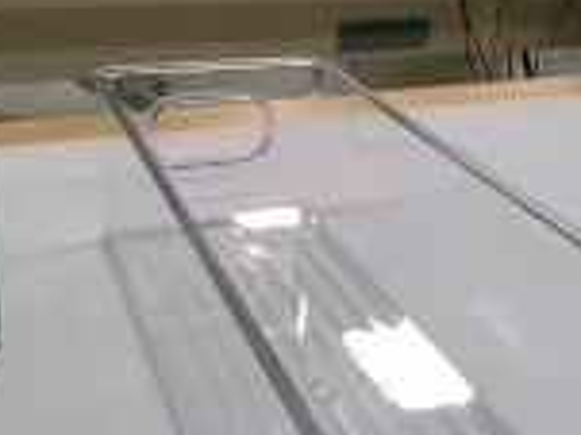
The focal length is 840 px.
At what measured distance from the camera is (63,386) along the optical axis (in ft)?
0.904

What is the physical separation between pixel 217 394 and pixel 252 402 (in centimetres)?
2.9

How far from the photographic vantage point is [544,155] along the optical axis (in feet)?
1.540

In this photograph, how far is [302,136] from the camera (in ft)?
1.184

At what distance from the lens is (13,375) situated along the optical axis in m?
0.280

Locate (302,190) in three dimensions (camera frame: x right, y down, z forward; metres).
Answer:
(0.005, -0.013, 0.377)

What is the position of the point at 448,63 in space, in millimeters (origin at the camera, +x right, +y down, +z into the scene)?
(343, -336, 1786)

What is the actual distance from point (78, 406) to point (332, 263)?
121mm

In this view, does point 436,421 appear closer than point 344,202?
Yes

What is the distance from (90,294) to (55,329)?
0.024m

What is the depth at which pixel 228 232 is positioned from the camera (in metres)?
0.367

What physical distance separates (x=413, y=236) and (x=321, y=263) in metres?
0.059

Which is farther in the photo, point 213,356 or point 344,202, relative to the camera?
point 344,202

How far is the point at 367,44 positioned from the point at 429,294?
1459 mm

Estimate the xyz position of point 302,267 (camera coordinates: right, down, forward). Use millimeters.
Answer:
(5, 20, 343)

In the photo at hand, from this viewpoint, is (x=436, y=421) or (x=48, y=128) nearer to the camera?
(x=436, y=421)

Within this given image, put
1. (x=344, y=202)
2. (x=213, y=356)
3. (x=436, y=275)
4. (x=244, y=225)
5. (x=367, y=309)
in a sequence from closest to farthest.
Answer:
(x=213, y=356) → (x=436, y=275) → (x=367, y=309) → (x=344, y=202) → (x=244, y=225)

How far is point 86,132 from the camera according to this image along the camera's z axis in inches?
19.83

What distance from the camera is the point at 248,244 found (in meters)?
0.359

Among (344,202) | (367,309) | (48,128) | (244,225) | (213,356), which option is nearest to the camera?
(213,356)

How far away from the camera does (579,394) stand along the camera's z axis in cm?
23.0

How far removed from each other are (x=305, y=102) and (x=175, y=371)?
5.77 inches

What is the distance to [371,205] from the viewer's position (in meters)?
0.325
